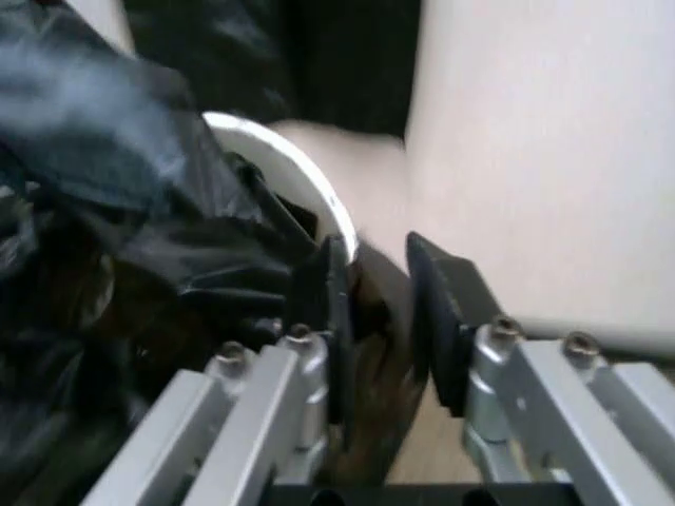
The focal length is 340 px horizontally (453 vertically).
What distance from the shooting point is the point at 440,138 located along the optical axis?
0.442m

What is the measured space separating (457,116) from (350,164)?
0.144m

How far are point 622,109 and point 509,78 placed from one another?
0.433 ft

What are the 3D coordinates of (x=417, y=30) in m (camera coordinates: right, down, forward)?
(0.088, -0.177, 0.360)

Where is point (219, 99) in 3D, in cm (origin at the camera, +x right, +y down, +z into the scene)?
(-13.4, -13.8, 40.7)

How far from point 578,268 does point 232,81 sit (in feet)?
1.714

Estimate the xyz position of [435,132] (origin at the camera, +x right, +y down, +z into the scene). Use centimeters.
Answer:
(13.0, -11.7, 43.8)

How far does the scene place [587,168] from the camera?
0.431m

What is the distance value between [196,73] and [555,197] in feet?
1.538

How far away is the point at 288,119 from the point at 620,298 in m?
0.540

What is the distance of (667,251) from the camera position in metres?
0.474

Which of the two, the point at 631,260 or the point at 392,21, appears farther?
the point at 631,260

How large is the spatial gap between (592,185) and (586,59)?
5.10 inches

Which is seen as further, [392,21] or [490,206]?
[490,206]

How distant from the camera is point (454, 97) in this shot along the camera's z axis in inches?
16.29

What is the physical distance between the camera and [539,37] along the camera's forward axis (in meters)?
0.368

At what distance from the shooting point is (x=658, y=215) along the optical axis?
44.9 cm

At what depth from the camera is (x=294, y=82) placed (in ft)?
1.314

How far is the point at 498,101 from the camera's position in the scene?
1.339 ft

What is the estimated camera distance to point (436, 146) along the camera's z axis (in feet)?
1.466
